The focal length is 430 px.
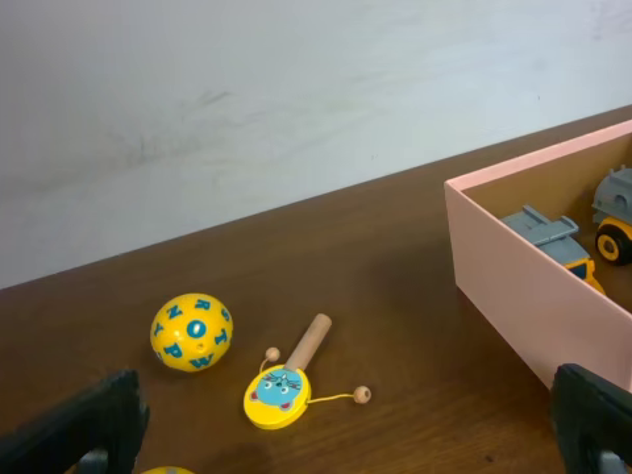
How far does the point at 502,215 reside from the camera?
0.343 meters

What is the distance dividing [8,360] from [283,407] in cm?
34.2

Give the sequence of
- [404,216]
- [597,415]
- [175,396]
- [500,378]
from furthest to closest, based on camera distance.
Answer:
[404,216] > [175,396] > [500,378] > [597,415]

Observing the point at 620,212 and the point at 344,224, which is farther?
the point at 344,224

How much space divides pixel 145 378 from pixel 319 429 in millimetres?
178

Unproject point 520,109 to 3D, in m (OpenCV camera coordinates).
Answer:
(0.305, -0.189, 0.612)

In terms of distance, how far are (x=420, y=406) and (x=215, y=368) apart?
0.589ft

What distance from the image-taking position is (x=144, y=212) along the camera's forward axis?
611mm

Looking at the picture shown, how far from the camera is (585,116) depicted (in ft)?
2.063

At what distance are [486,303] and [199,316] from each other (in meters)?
0.225

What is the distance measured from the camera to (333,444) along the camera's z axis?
0.906ft

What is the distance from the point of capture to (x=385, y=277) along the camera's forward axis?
1.370ft

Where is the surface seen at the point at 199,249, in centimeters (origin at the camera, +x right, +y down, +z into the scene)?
(-15.2, 1.7, 57.7)

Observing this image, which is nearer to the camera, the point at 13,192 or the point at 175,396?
the point at 175,396

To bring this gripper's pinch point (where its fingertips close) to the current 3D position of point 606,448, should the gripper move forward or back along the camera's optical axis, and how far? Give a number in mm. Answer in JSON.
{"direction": "back", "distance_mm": 23}

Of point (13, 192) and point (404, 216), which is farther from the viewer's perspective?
point (13, 192)

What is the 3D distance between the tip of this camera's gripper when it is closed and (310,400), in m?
0.232

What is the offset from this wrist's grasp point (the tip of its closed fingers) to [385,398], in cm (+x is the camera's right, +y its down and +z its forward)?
(4.2, 7.9, 20.1)

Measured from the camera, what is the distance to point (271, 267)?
489mm

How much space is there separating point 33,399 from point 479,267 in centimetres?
40.6

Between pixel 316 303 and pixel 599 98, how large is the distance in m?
0.556

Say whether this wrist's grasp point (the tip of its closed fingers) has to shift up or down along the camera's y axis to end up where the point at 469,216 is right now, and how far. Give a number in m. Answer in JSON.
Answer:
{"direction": "up", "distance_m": 0.049}

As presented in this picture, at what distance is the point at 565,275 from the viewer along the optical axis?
0.209 metres

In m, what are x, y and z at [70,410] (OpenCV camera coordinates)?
(-0.042, 0.030, 0.077)

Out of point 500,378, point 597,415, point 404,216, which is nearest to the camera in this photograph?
point 597,415

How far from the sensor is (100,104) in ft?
1.785

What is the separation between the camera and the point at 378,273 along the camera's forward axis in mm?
427
